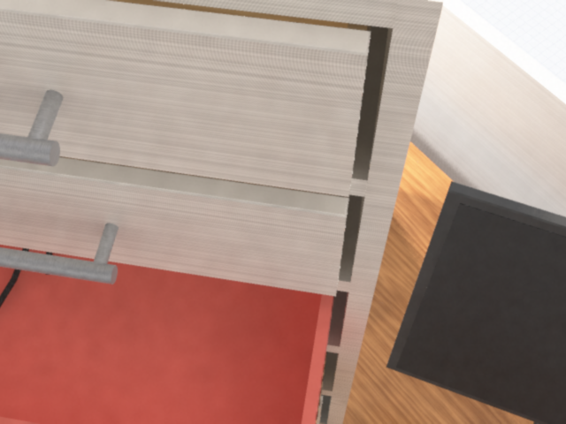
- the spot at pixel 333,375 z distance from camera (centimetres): 71
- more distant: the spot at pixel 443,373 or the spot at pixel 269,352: spot at pixel 443,373
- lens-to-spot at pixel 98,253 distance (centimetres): 43
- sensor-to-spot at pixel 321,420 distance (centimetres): 82
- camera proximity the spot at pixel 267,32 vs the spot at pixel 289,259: spot at pixel 267,32
